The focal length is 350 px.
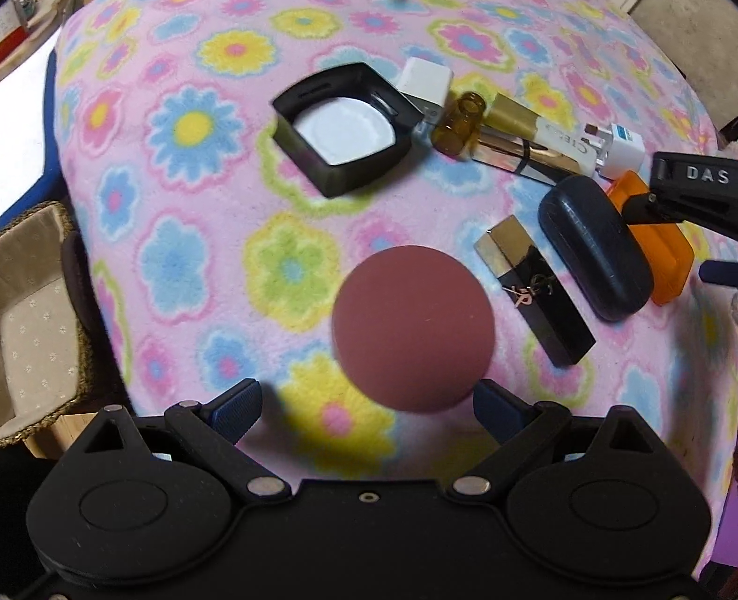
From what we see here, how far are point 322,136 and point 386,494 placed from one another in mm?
168

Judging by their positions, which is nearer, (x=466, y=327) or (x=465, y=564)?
(x=465, y=564)

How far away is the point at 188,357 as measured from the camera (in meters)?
0.155

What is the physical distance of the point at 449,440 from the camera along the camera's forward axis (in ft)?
0.491

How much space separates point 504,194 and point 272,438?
7.05 inches

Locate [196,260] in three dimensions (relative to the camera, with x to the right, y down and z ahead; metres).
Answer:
(-0.087, -0.020, 0.160)

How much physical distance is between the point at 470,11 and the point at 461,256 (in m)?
0.276

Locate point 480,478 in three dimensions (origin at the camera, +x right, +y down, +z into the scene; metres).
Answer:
(0.023, 0.036, 0.062)

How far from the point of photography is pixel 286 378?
15.3 cm

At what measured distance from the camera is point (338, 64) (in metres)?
0.195

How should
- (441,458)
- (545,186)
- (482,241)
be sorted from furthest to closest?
1. (545,186)
2. (482,241)
3. (441,458)

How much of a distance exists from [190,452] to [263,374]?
8.2 cm

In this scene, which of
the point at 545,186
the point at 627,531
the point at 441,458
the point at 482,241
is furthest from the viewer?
the point at 545,186

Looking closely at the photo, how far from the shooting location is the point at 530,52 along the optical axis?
0.230m

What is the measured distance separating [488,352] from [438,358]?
0.080ft

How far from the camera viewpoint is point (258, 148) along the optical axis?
0.563ft

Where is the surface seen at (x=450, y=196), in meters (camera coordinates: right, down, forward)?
(0.044, -0.056, 0.180)

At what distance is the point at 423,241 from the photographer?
17.1 cm

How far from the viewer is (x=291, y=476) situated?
0.144 meters

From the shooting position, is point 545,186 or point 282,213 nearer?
point 282,213

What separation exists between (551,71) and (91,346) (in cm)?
43.7

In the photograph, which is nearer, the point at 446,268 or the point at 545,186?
the point at 446,268

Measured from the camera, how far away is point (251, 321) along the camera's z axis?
0.516ft
